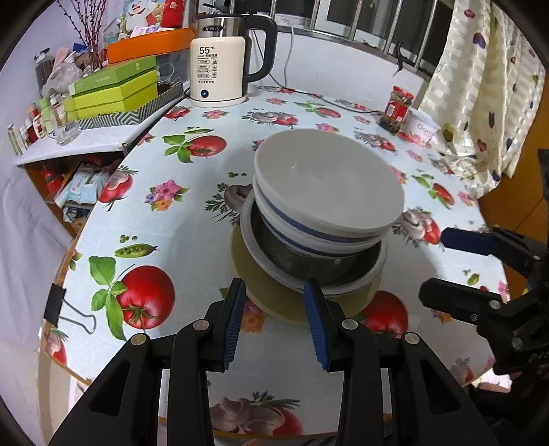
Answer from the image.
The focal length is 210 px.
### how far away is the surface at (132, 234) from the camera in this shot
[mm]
206 millimetres

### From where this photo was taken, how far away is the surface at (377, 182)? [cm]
14.2 centimetres

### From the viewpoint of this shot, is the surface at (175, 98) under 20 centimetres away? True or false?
false

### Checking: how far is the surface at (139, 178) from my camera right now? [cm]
26.2 centimetres

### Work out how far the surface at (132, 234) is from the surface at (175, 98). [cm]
46.6 centimetres

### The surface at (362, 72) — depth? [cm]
57.9 centimetres

